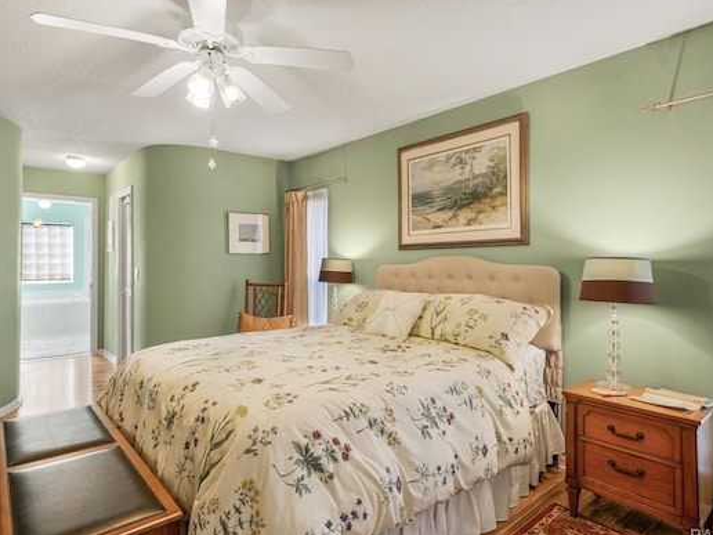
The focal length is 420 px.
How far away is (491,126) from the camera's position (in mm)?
3183

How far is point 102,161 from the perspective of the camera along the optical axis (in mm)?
5223

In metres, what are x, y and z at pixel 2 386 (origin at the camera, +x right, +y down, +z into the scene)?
(-3.12, 1.04, 3.71)

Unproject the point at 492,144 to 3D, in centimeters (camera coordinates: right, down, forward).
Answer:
(102, -93, 319)

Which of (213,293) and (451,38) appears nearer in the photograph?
(451,38)

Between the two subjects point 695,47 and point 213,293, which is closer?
point 695,47

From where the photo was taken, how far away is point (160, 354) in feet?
7.95

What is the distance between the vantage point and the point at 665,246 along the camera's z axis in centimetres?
239

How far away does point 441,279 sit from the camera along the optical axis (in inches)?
136

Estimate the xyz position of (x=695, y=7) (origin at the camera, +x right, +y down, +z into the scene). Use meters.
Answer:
(1.67, -1.28, 2.09)

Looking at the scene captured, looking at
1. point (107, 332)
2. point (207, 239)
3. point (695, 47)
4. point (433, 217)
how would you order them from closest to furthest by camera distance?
point (695, 47) < point (433, 217) < point (207, 239) < point (107, 332)

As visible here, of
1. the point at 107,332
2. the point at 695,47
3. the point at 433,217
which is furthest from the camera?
the point at 107,332

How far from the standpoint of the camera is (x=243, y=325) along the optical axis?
4.51 meters

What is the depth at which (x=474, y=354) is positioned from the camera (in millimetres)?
2433

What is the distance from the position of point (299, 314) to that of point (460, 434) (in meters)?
3.11

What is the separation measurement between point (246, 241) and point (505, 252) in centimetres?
306

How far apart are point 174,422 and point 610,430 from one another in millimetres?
2043

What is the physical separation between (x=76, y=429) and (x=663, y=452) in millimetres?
2761

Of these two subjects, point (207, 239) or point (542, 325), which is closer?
point (542, 325)

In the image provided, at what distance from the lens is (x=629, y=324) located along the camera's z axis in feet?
8.27

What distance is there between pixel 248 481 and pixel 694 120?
277cm

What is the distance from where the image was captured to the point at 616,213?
257 cm

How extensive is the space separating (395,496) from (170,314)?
3649 mm
